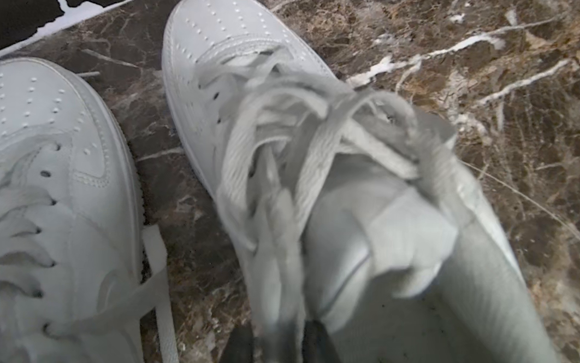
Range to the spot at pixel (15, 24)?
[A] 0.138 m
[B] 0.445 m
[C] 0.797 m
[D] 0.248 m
[D] 0.248 m

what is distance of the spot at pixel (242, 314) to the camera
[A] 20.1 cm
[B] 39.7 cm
[A] 20.1 cm

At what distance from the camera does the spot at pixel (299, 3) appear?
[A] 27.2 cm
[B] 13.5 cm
[A] 27.2 cm

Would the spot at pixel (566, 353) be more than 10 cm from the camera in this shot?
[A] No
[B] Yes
[B] Yes

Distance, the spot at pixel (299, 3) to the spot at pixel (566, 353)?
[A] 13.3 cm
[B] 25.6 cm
[B] 25.6 cm

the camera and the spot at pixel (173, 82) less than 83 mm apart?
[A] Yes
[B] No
[B] No

